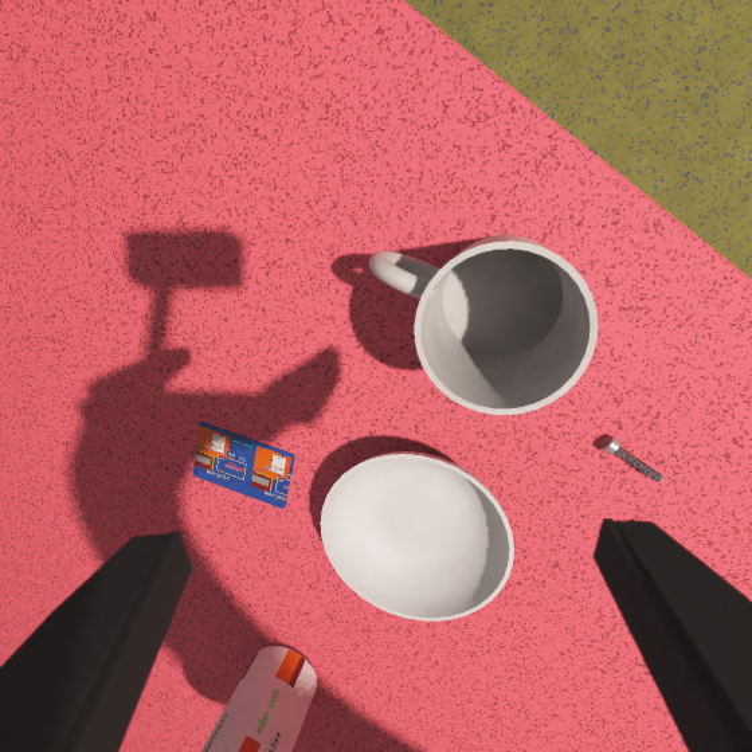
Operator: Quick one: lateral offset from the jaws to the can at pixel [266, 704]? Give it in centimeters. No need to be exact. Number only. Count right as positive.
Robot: -9
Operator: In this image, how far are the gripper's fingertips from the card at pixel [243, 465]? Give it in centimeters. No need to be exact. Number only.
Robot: 31
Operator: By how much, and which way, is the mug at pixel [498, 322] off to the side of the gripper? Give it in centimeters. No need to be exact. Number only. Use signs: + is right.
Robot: +8
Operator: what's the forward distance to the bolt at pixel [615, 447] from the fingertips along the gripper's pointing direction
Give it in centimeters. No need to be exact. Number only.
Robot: 17
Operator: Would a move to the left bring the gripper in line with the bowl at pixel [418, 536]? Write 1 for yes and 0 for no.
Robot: 0
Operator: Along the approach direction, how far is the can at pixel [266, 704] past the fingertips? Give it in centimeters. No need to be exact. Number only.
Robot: 13
